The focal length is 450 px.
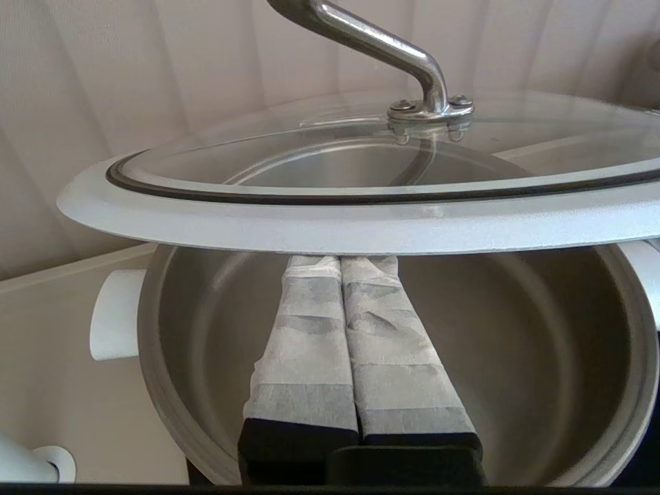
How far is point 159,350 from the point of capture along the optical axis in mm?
279

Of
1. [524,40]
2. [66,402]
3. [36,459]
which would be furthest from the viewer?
[524,40]

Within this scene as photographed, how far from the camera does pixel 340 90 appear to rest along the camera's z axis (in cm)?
44.6

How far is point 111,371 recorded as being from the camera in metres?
0.39

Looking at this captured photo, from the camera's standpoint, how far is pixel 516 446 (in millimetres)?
316

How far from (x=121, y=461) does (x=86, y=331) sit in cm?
14.3

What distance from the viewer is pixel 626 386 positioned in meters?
0.25

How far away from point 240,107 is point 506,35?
279mm

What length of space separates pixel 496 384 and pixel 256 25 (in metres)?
0.35

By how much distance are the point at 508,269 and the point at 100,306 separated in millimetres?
323

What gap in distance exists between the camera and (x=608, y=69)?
541 mm

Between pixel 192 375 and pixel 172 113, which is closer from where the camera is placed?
pixel 192 375

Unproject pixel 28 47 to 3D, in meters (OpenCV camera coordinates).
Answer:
(-0.232, -0.154, 0.330)

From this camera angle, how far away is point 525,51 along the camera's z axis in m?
0.49

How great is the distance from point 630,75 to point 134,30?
552 mm

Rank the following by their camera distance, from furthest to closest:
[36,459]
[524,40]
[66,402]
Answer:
[524,40]
[66,402]
[36,459]

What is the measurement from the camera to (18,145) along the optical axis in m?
0.37

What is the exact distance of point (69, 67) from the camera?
34.8 centimetres

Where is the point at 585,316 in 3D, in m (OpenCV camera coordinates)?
(0.176, 0.048, 0.322)

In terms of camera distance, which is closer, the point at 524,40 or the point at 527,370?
the point at 527,370

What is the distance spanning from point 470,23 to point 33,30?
0.38m

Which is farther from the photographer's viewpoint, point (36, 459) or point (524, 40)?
point (524, 40)

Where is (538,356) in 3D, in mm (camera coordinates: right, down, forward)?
(157, 82, 349)
